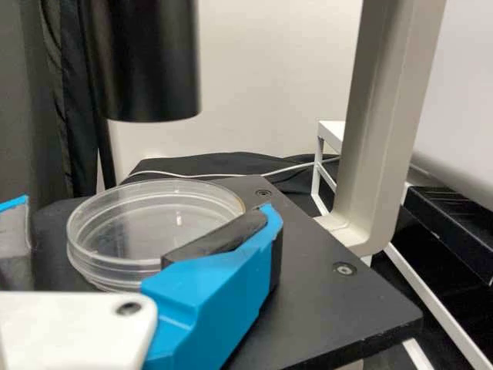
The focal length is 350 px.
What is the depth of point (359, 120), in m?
0.218
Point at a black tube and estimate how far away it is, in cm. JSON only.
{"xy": [141, 42], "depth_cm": 12.4}
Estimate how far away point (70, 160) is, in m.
0.889
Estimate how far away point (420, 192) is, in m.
0.345
